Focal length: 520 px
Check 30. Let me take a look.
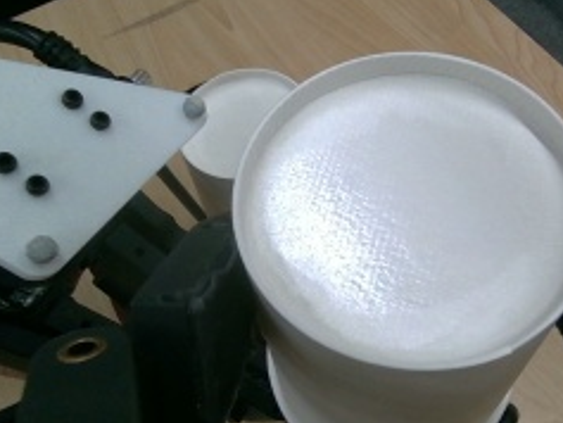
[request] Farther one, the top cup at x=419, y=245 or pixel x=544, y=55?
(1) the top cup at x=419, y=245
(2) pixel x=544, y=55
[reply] (2) pixel x=544, y=55
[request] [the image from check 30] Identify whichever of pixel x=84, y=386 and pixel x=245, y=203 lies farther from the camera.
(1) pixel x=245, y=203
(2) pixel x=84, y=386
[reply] (1) pixel x=245, y=203
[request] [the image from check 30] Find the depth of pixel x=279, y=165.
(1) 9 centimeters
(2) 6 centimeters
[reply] (1) 9 centimeters
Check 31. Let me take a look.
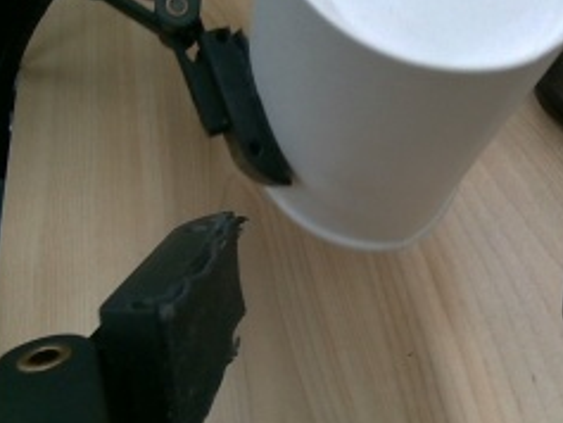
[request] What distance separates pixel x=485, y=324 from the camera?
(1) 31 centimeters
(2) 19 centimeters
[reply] (2) 19 centimeters
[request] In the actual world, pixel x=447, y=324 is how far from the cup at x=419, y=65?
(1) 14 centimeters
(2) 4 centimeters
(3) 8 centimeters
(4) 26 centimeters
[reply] (1) 14 centimeters
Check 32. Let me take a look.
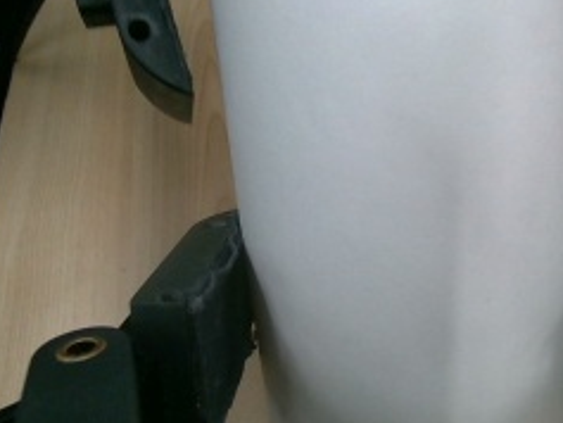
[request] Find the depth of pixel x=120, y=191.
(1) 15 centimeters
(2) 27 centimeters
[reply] (2) 27 centimeters
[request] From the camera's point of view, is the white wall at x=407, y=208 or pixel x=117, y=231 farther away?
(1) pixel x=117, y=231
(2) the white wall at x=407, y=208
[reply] (1) pixel x=117, y=231
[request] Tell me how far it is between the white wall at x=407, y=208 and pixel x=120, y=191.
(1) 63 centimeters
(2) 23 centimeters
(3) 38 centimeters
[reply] (2) 23 centimeters
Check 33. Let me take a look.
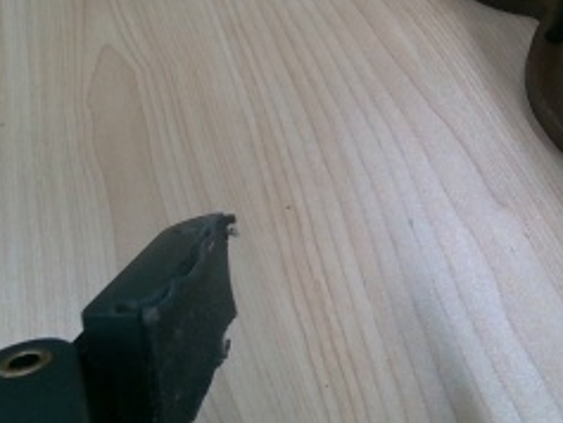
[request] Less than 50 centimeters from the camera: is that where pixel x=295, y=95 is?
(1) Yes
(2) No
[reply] (1) Yes
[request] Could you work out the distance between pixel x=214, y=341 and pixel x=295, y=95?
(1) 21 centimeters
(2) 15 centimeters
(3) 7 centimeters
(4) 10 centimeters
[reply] (2) 15 centimeters
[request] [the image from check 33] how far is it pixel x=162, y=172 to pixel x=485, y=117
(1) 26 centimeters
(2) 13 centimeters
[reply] (2) 13 centimeters
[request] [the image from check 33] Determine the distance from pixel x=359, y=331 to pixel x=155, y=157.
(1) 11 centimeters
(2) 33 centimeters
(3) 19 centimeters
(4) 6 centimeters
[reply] (1) 11 centimeters
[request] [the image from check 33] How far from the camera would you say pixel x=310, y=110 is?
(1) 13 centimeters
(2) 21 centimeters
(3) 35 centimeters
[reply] (2) 21 centimeters
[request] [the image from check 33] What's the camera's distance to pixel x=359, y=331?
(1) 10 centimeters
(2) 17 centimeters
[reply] (2) 17 centimeters
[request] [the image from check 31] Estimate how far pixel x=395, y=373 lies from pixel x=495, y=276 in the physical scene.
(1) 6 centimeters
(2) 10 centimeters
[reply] (1) 6 centimeters
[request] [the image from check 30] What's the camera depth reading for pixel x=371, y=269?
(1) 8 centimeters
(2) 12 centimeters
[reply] (1) 8 centimeters
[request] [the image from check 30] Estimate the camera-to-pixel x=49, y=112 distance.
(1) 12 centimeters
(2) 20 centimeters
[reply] (1) 12 centimeters
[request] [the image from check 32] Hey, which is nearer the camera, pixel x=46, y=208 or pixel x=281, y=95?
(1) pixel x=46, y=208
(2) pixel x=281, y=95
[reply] (2) pixel x=281, y=95
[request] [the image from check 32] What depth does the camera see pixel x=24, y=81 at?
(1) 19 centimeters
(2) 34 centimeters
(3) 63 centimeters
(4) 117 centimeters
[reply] (2) 34 centimeters
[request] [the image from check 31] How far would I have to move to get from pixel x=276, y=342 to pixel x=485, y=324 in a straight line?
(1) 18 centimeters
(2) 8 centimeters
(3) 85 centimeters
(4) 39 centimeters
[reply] (2) 8 centimeters
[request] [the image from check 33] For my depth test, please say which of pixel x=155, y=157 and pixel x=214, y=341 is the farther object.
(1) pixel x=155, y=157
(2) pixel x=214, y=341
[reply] (1) pixel x=155, y=157
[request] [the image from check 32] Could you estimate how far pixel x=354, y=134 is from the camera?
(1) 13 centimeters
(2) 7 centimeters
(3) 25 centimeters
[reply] (2) 7 centimeters
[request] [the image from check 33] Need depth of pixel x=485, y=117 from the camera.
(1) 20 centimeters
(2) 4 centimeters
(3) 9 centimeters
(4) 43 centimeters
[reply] (1) 20 centimeters
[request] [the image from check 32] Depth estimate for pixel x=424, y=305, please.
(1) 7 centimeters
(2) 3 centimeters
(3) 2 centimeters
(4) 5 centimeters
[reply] (1) 7 centimeters
